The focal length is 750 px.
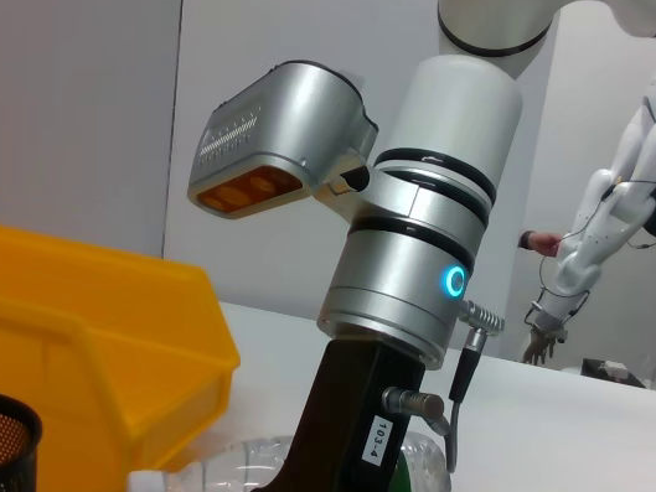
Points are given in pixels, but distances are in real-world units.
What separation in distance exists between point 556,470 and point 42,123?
490 millimetres

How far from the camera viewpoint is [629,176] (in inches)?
80.82

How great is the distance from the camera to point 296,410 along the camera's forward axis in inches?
23.69

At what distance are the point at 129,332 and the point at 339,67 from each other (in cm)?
41.0

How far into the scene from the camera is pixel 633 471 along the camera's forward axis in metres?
0.575

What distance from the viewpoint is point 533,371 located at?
762mm

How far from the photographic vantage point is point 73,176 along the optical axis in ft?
2.258

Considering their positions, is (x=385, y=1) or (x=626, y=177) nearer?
(x=385, y=1)

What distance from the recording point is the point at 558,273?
1999mm

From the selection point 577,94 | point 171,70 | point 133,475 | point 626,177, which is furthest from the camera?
point 577,94

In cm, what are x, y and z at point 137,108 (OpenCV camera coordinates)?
(-19.7, -14.3, 78.0)

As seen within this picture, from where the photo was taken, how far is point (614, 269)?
2509 mm

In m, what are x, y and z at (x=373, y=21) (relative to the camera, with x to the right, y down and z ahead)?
(0.048, -0.237, 0.800)

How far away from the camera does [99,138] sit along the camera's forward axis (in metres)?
0.720

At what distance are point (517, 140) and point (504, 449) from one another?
34.7 centimetres

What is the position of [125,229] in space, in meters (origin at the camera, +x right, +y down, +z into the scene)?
(-0.215, -0.017, 0.800)

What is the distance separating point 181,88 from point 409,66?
0.257m

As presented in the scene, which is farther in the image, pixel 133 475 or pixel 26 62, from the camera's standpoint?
pixel 26 62

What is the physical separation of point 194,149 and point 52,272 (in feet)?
1.113

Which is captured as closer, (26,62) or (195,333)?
(195,333)

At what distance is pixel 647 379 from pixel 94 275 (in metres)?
2.178

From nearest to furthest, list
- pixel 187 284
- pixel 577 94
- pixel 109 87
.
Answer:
1. pixel 187 284
2. pixel 109 87
3. pixel 577 94

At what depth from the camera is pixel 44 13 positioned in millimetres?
609
